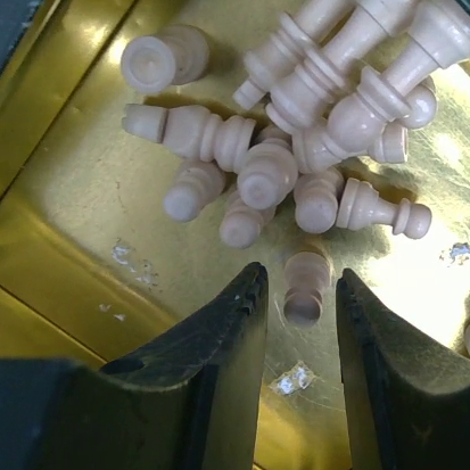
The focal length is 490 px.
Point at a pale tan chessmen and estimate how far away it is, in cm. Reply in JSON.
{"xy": [364, 208], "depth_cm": 14.4}
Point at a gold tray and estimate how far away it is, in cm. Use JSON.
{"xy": [43, 265], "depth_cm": 17.4}
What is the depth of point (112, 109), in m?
0.15
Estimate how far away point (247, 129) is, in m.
0.14
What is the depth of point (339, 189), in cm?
14.7
